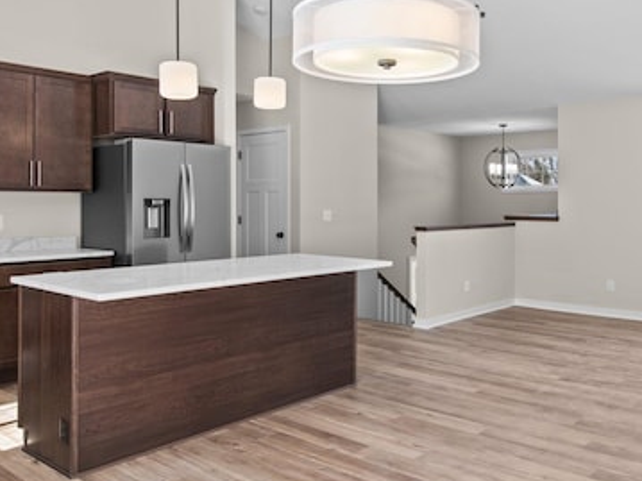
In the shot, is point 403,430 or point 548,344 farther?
point 548,344

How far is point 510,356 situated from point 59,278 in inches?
132

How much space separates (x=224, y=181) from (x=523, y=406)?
294 centimetres

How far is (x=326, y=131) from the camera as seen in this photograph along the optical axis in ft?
21.9

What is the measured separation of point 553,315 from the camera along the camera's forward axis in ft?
22.7

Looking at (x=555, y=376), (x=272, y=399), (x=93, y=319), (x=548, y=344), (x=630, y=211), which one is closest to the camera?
(x=93, y=319)

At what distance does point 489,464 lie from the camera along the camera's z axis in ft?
10.00

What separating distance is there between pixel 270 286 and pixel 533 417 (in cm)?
164

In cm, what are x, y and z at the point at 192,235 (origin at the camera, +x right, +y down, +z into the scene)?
(-97, -4, 524)

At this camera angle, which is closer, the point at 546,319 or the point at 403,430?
the point at 403,430

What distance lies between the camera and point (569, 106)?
6972 millimetres

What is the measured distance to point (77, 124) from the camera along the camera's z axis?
5.09m

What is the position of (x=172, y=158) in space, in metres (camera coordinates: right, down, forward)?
(-1.10, -0.62, 5.14)

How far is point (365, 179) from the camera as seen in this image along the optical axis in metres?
7.07

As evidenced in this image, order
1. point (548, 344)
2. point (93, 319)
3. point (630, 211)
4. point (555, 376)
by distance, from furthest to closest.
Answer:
point (630, 211)
point (548, 344)
point (555, 376)
point (93, 319)

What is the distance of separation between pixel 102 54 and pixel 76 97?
561mm

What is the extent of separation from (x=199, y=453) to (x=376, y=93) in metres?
5.00

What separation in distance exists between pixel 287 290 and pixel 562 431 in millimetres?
1686

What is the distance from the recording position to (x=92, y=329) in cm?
305

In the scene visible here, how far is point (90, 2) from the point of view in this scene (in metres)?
5.37

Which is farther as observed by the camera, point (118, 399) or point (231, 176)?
point (231, 176)

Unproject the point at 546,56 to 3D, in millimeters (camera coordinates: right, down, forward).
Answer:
(2101, -1718, 6055)

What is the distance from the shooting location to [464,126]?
8.77m
